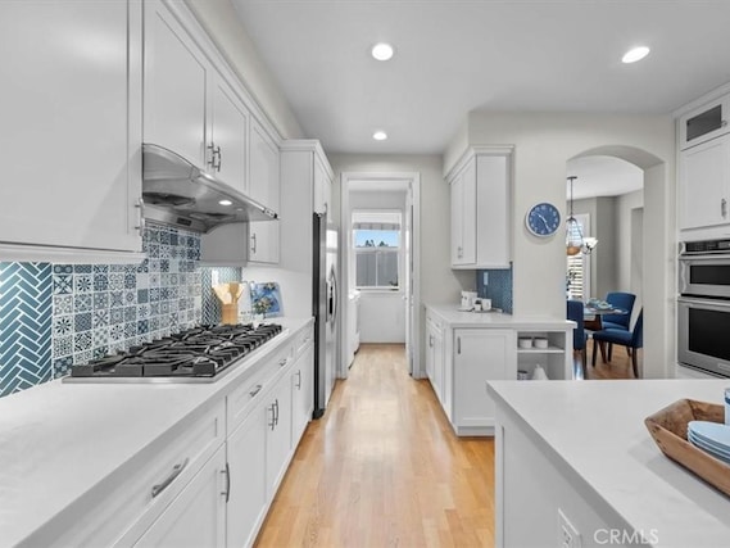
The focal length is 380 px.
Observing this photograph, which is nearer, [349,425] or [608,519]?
[608,519]

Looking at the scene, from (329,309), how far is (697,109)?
11.9 ft

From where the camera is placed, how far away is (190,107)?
172 centimetres

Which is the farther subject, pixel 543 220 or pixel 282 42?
pixel 543 220

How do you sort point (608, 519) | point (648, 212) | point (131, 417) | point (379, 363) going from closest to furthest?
1. point (608, 519)
2. point (131, 417)
3. point (648, 212)
4. point (379, 363)

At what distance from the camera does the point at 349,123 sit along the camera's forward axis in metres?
3.68

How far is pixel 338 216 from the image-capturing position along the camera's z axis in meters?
4.52

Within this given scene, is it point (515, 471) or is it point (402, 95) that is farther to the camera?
point (402, 95)

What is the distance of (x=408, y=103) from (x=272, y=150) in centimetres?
122

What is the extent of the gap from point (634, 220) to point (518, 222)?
4926 millimetres

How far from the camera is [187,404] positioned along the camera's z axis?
112cm

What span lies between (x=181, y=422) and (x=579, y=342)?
14.9ft

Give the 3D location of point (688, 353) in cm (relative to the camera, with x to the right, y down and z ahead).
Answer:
(270, 66, 304)

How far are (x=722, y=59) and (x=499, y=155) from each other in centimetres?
157

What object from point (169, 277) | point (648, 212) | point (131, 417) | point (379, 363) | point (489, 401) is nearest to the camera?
point (131, 417)

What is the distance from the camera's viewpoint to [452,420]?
300cm

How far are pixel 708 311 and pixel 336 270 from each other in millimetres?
3251

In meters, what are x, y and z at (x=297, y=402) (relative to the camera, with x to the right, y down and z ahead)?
(-0.46, 0.87, 2.60)

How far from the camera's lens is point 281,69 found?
2.76 meters

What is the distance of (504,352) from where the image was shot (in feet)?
9.63

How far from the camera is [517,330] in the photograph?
9.68 ft

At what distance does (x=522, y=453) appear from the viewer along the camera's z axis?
3.42 feet

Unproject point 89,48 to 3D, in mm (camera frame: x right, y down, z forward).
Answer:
(-771, -634, 1100)
